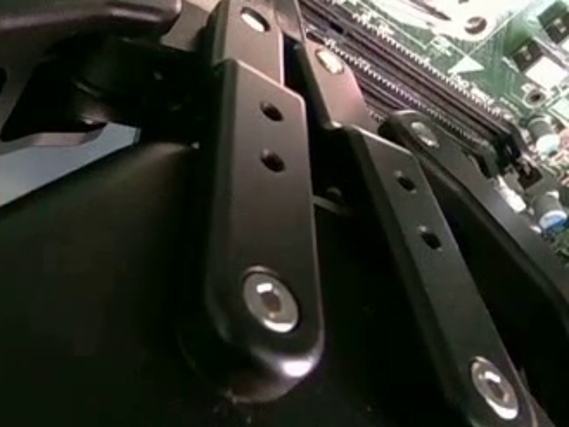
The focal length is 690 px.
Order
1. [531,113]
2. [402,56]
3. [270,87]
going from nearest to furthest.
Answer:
[270,87] → [402,56] → [531,113]

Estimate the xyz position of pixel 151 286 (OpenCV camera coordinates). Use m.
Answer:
(-0.015, 0.008, 0.075)

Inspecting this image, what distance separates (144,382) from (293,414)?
0.017 metres

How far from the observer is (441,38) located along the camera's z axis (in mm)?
177

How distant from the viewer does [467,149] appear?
7.86 inches

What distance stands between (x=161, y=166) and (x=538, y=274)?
2.40 inches

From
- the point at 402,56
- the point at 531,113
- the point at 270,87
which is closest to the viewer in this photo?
the point at 270,87

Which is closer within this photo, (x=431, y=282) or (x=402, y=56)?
(x=431, y=282)

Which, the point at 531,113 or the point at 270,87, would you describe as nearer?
the point at 270,87

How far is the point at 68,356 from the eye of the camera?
0.064 meters

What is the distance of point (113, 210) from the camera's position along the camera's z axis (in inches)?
3.18

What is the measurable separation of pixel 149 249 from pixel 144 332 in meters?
0.012

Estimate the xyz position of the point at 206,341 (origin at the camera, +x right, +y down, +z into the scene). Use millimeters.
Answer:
(-8, 13, 70)

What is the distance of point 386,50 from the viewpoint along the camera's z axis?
0.175 m

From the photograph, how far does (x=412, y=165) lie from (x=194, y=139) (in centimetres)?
3.5

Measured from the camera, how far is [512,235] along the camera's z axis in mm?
118

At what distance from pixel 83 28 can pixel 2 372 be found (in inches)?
2.32

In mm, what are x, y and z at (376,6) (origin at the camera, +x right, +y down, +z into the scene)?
(22, -51, 168)

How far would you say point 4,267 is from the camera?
0.219 ft

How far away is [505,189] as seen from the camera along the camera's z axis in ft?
0.648

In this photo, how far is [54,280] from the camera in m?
0.069

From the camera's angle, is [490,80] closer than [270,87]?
No
